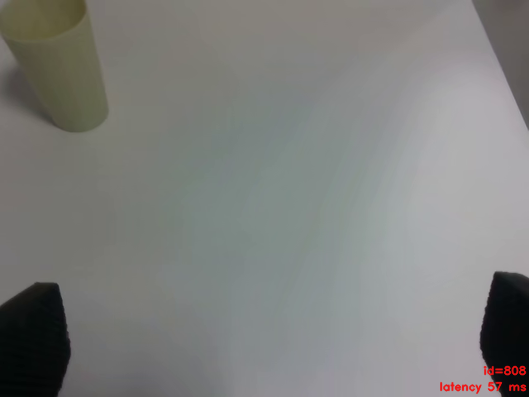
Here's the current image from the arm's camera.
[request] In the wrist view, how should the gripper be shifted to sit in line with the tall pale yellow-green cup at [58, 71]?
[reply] left by 15.6 centimetres, up by 1.3 centimetres
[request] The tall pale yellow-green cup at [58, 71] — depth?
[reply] 39.9 centimetres
